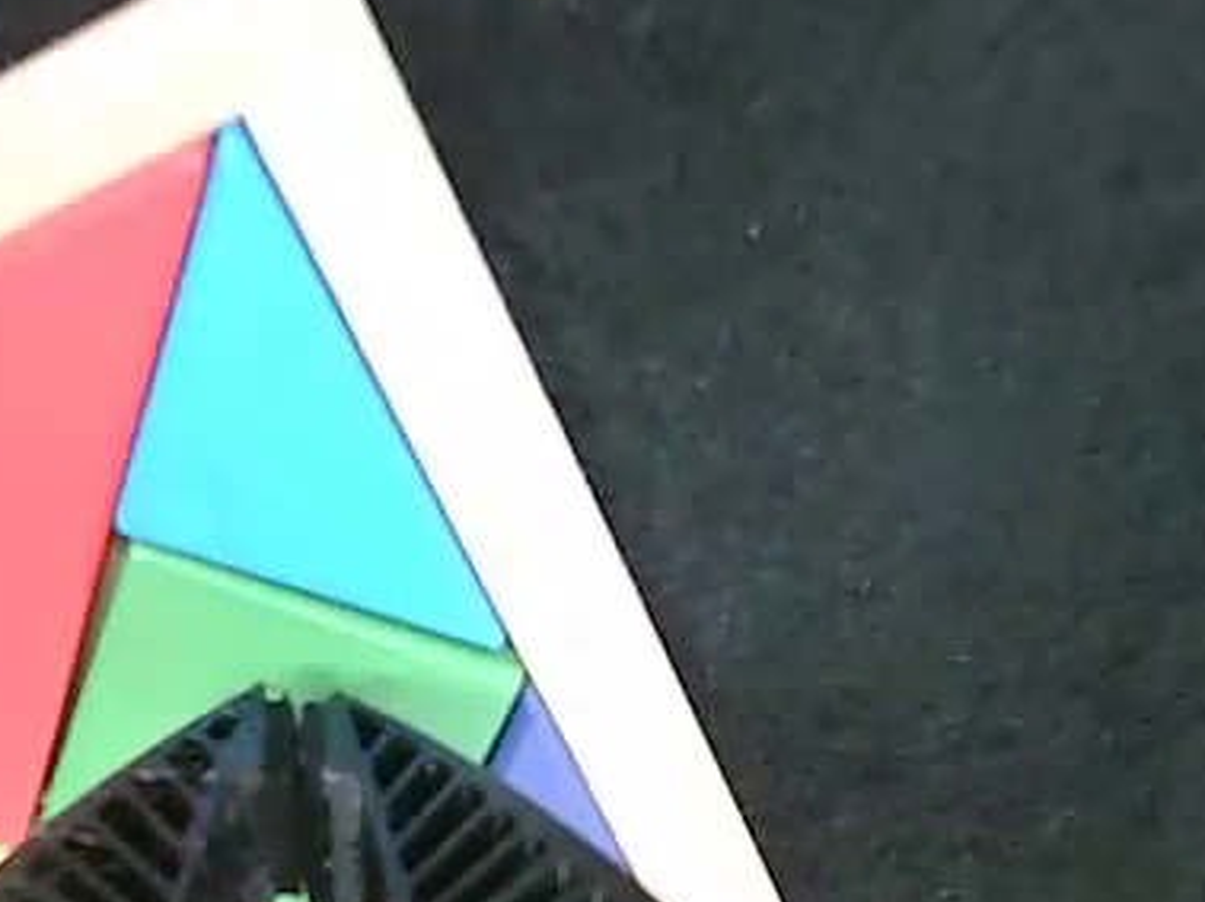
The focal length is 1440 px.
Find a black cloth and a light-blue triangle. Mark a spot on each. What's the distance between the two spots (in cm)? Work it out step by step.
Black cloth: pixel (938, 164), depth ≈ 11.7 cm
Light-blue triangle: pixel (272, 466), depth ≈ 12.7 cm
Difference in the image plane ≈ 5.9 cm
Depth difference = 12.7 - 11.7 = 1.0 cm
Distance = √(difference in the image plane² + depth difference²) = √(5.9² + 1.0²) = 6.0 cm
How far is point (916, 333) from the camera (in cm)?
12.4
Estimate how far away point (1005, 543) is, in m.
0.14
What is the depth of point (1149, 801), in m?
0.15
